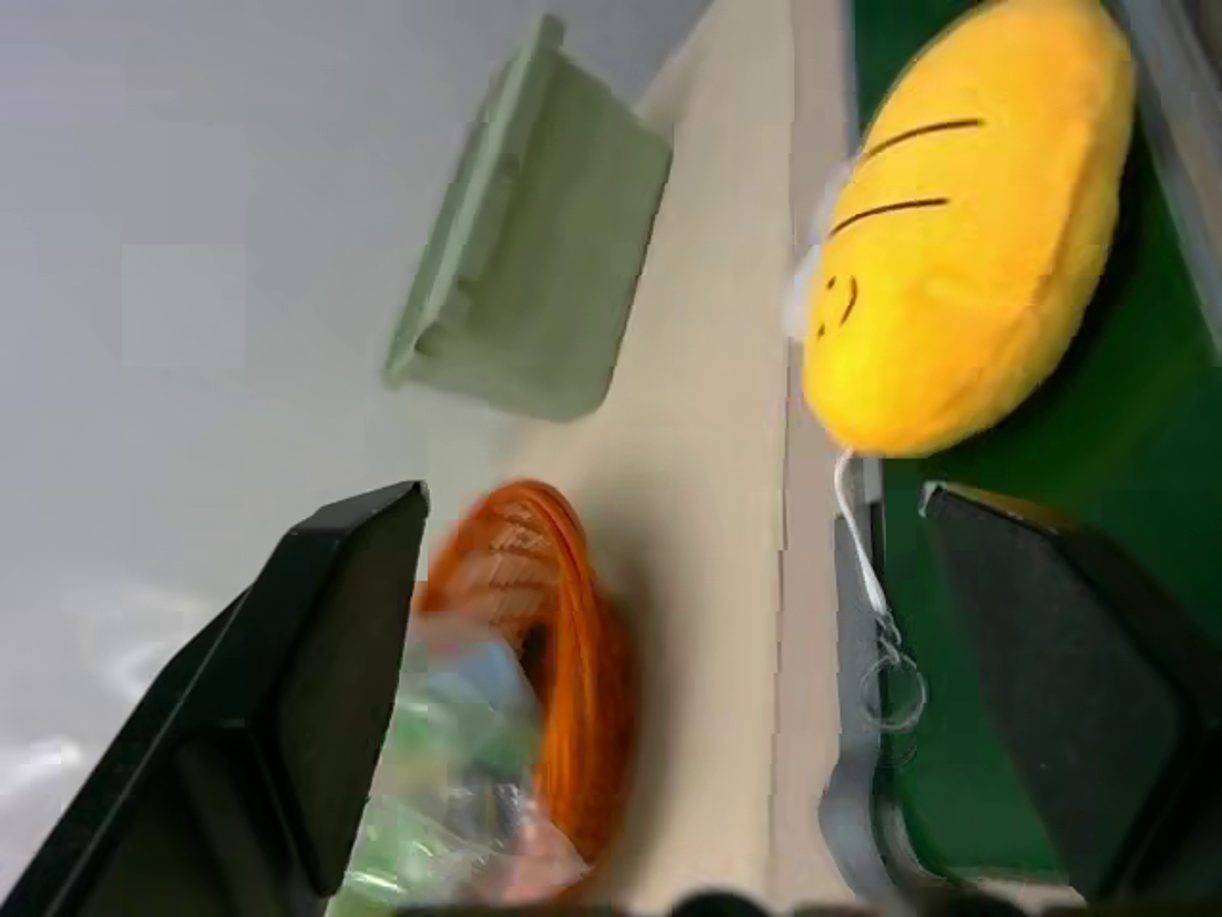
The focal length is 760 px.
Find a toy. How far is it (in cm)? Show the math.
Pixel: (974, 214)
Endpoints: (848, 182), (1101, 267)
Apparent span = √((1101 - 848)² + (267 - 182)²) = 267 px
True span ≈ 6.3 cm
Depth = focal length × true span / apparent span = 760 × 6.3 / 267 = 17.9 cm
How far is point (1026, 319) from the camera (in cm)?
15.9
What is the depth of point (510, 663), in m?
0.340
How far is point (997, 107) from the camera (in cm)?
16.6
